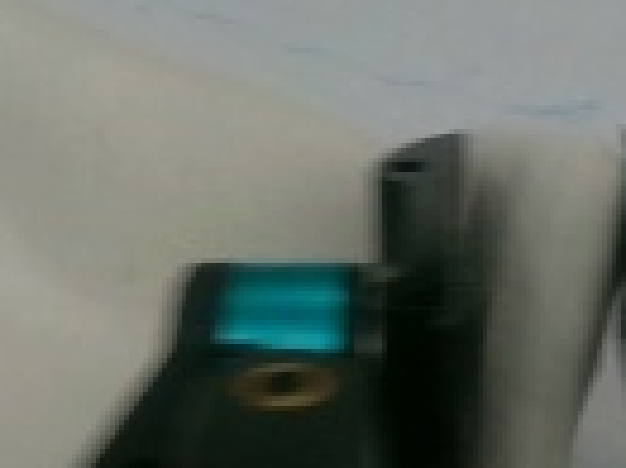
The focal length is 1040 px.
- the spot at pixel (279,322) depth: 8.3 centimetres
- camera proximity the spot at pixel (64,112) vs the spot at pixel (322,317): the spot at pixel (322,317)
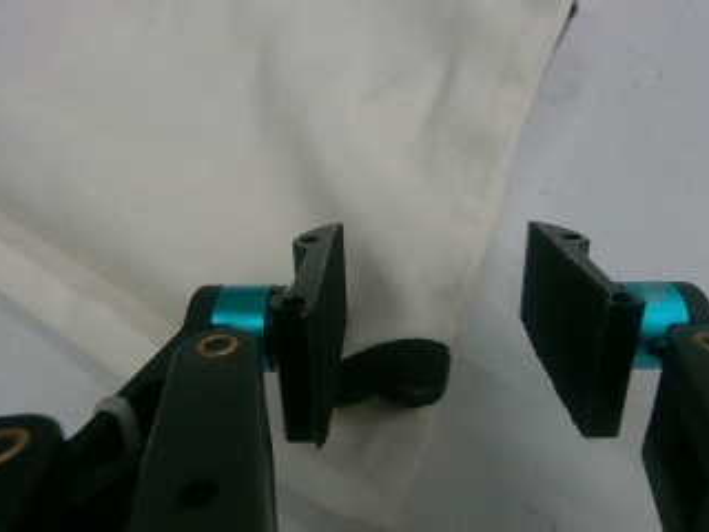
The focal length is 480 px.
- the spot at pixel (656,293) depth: 7.4 centimetres
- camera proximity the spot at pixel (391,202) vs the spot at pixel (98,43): the spot at pixel (391,202)
